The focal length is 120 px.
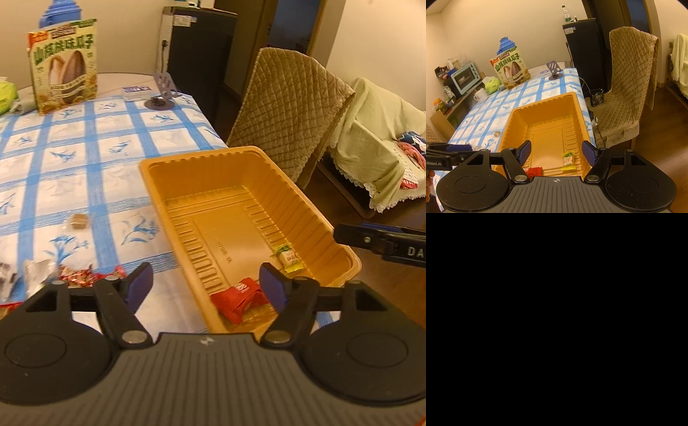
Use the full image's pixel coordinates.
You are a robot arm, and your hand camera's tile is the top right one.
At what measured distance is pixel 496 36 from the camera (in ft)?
3.770

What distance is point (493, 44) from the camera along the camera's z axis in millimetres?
1216

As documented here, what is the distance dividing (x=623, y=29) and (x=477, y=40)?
5.352 ft

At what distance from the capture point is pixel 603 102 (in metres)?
0.894

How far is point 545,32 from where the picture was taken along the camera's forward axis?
1.135 m

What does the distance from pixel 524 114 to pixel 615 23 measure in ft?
9.710

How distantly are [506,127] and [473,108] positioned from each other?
0.688 m

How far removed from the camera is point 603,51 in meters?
0.974

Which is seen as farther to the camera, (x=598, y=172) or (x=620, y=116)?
(x=620, y=116)

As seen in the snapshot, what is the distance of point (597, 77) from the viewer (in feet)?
3.625

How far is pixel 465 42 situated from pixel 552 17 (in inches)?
48.54

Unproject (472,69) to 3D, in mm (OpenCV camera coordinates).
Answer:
(-1161, -604, 1332)

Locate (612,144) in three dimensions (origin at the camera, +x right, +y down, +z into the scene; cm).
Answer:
(38.7, 21.9, 77.1)

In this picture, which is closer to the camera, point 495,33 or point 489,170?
point 489,170

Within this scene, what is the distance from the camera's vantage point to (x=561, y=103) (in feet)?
1.234

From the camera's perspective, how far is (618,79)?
2.630 feet

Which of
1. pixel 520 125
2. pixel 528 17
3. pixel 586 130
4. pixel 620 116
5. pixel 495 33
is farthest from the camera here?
pixel 495 33
